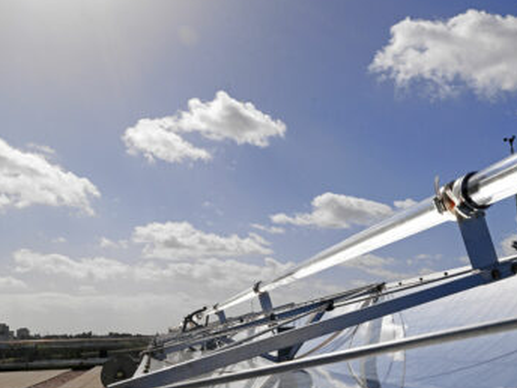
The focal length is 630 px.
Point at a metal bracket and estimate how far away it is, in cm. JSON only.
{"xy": [478, 241], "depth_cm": 146.5}
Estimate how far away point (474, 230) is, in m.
1.464
